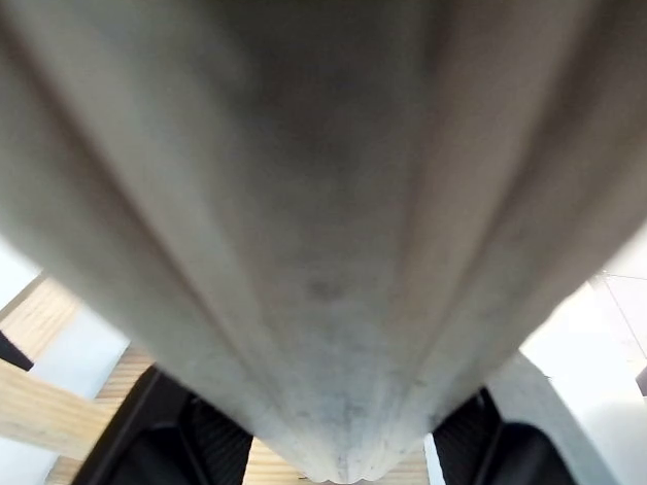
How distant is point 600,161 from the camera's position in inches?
1.56

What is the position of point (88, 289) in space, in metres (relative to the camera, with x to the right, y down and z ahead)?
(-0.037, 0.008, 0.050)

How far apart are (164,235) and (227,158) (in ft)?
0.05

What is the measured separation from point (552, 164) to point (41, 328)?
423 mm

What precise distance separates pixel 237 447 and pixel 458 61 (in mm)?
80

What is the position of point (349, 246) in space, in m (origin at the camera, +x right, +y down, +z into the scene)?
(0.004, 0.001, 0.043)

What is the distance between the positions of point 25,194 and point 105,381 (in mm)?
282

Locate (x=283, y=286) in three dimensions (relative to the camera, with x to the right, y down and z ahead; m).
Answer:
(-0.006, 0.007, 0.047)

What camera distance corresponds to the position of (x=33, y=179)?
44mm

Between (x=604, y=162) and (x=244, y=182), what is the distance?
0.05 metres

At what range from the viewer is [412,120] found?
0.04 metres

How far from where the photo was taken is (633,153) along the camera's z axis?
0.04 m

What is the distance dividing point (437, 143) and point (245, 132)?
0.076 feet

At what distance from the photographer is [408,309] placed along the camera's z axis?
48 millimetres

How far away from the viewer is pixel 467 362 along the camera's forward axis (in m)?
0.06

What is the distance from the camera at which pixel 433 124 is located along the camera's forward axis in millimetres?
38

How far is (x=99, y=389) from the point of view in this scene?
251mm

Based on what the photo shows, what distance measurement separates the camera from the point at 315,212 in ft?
0.14
